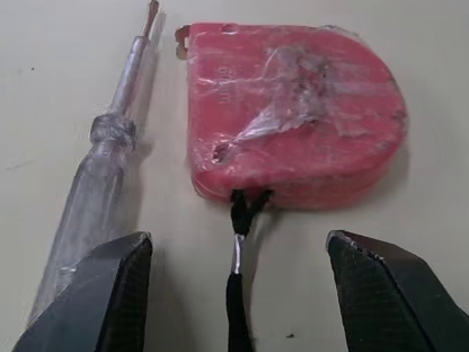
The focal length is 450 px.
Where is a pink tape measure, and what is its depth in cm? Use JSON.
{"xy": [297, 123], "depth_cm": 11.2}
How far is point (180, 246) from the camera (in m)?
0.109
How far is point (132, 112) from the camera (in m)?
0.132
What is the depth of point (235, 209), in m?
0.116
